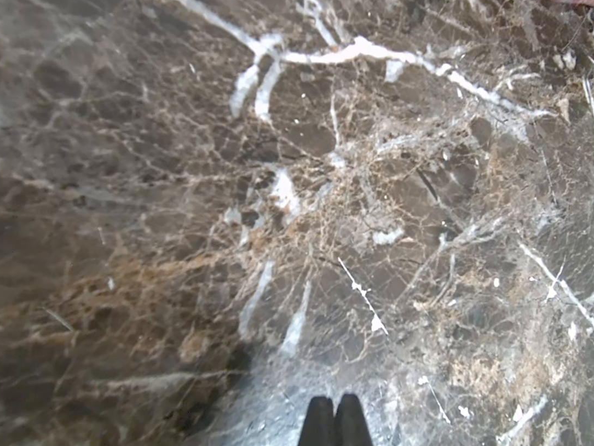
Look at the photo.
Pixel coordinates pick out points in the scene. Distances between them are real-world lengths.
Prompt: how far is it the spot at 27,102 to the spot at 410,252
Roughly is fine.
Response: ~133 mm

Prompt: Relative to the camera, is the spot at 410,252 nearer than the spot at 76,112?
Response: no

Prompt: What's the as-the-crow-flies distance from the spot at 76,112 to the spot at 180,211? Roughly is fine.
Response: ~36 mm

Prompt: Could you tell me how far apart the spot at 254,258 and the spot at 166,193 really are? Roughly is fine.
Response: ~33 mm

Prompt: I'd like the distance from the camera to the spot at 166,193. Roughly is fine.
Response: ~114 mm

